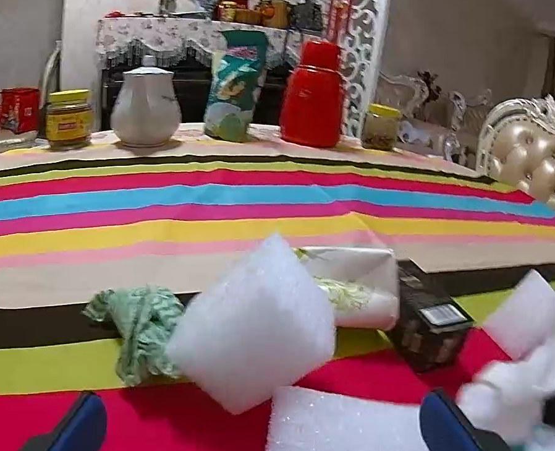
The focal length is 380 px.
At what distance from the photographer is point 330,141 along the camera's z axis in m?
0.83

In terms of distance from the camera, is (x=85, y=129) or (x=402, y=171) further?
(x=402, y=171)

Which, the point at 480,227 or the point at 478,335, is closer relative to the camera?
the point at 478,335

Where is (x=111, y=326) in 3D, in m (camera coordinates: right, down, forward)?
(-0.111, 0.065, 0.231)

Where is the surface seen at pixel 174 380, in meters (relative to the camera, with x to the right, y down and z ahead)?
(-0.059, 0.087, 0.199)

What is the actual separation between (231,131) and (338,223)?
1.321 feet

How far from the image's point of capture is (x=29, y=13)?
2423mm

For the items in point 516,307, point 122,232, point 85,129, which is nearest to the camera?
point 516,307

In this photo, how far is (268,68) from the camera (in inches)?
100.52

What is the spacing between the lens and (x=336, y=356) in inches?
9.34

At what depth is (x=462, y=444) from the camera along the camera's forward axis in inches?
2.98

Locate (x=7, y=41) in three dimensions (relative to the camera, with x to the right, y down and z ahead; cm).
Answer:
(-228.8, -174.4, 243.5)

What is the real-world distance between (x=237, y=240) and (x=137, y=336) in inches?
7.57

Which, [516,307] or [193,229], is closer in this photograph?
[516,307]

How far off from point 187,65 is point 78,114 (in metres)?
1.86

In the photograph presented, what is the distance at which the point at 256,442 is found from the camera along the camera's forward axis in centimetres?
16.7

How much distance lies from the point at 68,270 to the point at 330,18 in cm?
278.6

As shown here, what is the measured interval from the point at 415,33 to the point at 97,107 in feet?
9.96

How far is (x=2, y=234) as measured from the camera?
0.32 m

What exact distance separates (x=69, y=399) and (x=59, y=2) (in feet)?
11.77

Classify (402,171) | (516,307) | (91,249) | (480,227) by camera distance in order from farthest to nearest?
(402,171) > (480,227) > (91,249) > (516,307)

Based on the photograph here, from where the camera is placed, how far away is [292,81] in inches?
31.69

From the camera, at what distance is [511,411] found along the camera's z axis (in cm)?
14.0
